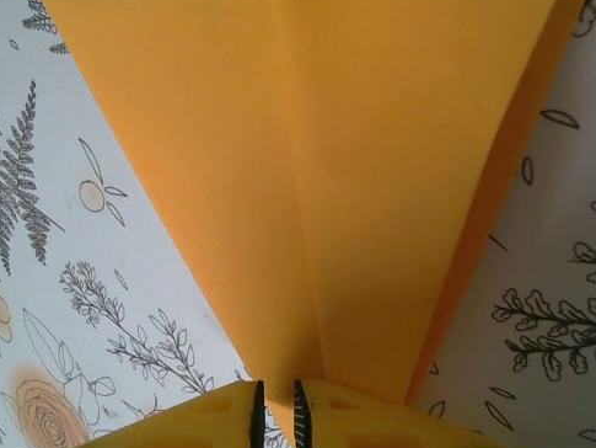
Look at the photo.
The paper @ (369, 110) has a depth from the camera of 7.2 centimetres.
The depth of the spot at (293, 414) is 9.9 centimetres.
In this image, the depth of the spot at (434, 182) is roughly 7.2 centimetres.
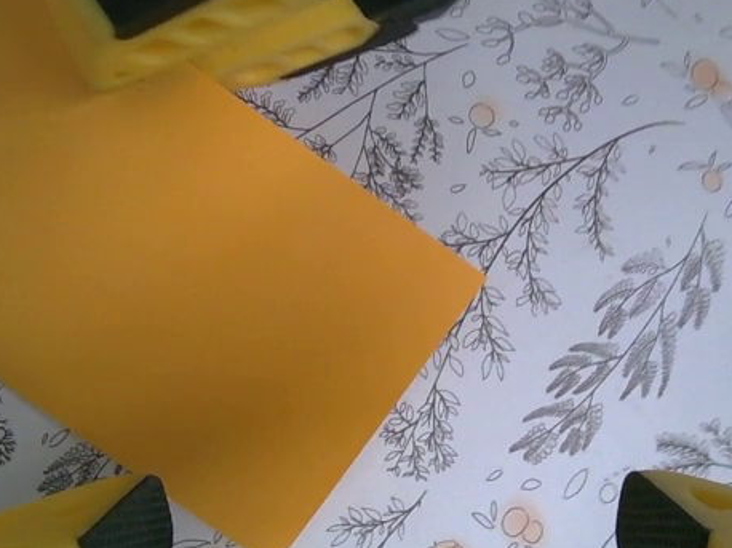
The floral desk @ (662, 289) has a depth from the camera of 21.0 centimetres.
The depth of the spot at (547, 95) is 21.7 centimetres.
In this image, the depth of the spot at (587, 71) is roughly 22.2 centimetres.
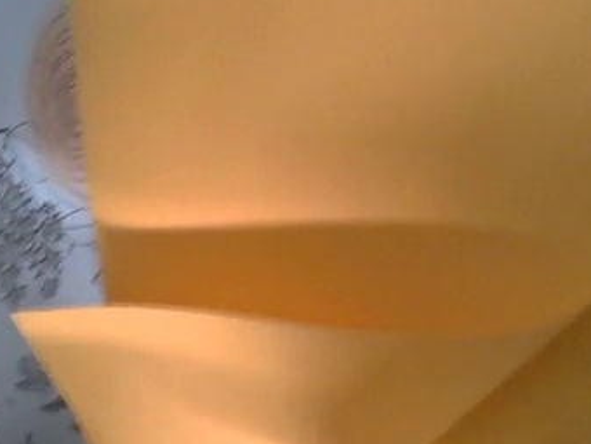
The spot at (291, 147) has a depth from the camera of 11.0 centimetres.
The depth of the paper @ (372, 100) is 10.2 centimetres.
In this image, the depth of the spot at (44, 141) is roughly 14.5 centimetres.
